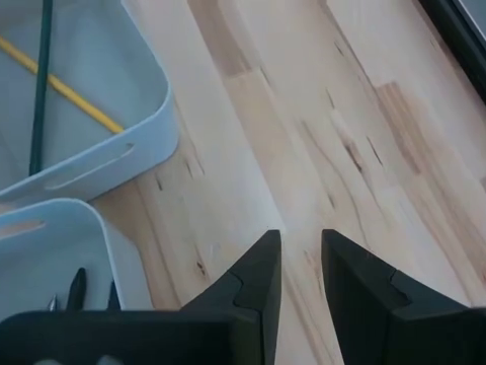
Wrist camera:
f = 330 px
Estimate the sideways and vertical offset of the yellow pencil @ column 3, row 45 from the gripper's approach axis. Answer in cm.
24.3 centimeters to the left; 7.0 centimeters up
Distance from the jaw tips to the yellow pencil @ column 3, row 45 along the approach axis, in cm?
About 21.2 centimeters
